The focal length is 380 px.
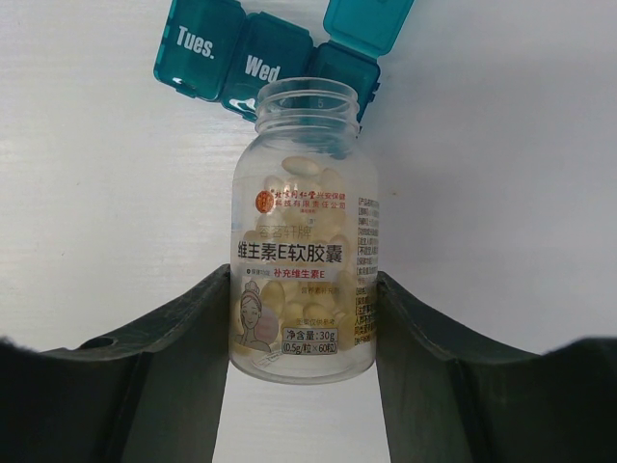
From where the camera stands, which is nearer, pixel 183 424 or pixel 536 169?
pixel 183 424

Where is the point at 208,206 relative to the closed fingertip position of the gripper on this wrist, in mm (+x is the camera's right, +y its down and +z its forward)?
(-48, -30, 39)

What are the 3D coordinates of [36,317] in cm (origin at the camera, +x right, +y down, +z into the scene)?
(-15.5, 4.9, 21.1)

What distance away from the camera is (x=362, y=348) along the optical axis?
115mm

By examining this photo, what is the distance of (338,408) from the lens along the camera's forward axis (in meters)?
0.216

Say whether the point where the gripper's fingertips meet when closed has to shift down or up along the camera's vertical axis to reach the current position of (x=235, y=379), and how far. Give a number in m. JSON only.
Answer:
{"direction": "down", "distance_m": 0.067}

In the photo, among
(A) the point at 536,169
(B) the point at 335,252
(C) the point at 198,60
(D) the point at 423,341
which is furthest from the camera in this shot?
(A) the point at 536,169

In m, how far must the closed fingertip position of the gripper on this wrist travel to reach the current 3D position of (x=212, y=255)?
0.066

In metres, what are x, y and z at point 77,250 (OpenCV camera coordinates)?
(-0.123, 0.010, 0.199)

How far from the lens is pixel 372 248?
0.120 m

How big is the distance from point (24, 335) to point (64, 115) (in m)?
0.129

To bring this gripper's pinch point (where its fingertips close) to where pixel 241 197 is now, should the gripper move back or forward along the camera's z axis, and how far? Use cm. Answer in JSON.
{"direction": "back", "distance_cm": 3.1}

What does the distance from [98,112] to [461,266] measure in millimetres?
193

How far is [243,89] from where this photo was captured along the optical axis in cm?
15.2

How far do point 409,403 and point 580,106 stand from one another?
0.159 meters

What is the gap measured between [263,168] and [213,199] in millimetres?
81

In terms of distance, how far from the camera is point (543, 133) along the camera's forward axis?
171 mm

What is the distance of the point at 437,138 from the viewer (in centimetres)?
17.4

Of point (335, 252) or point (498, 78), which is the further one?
point (498, 78)

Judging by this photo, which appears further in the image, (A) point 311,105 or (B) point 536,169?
(B) point 536,169

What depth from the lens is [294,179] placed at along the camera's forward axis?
4.30 inches

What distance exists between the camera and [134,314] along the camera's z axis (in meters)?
0.207

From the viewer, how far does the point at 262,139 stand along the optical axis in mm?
121

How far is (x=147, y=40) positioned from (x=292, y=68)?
7.3 centimetres

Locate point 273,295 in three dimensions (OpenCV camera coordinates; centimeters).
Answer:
(-1.1, 1.8, 10.8)

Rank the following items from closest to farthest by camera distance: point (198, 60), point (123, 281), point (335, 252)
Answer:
point (335, 252), point (198, 60), point (123, 281)

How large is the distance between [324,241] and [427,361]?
0.047m
